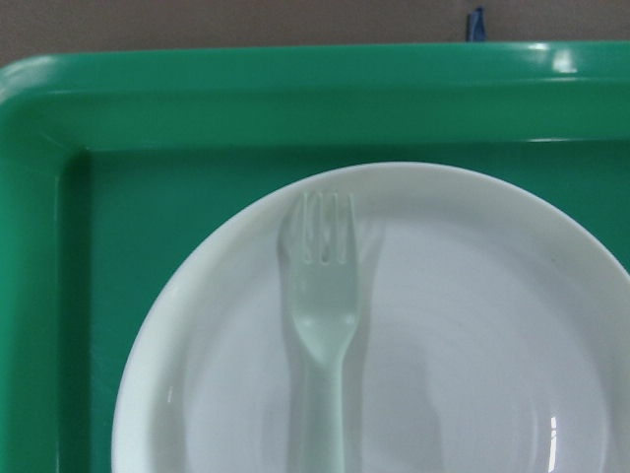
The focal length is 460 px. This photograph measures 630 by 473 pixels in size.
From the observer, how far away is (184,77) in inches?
5.66

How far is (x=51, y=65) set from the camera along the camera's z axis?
5.66 inches

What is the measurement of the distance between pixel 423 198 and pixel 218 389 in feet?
0.322

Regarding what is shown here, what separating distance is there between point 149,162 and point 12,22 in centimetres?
8.1

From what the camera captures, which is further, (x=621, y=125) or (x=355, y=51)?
(x=621, y=125)

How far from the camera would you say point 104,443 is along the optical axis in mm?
166

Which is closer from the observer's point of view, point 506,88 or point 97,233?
point 506,88

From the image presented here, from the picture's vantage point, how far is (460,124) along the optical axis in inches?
6.49

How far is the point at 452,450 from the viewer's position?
0.159 metres

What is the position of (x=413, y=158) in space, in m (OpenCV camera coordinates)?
(0.038, -0.031, 0.174)

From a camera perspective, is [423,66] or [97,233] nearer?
[423,66]

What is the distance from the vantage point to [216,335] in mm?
159

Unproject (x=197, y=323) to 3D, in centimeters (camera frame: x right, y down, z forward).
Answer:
(-4.0, 2.9, 15.7)

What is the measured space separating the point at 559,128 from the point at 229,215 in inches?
4.98

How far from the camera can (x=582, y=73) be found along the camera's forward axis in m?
0.145

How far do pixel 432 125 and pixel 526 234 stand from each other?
0.166 ft

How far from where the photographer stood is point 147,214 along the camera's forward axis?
17.2 centimetres

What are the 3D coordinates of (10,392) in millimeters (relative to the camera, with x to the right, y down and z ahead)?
(-100, 51, 150)

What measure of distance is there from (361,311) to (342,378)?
2.4cm

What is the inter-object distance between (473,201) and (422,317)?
0.045m

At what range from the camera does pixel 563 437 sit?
0.520 feet
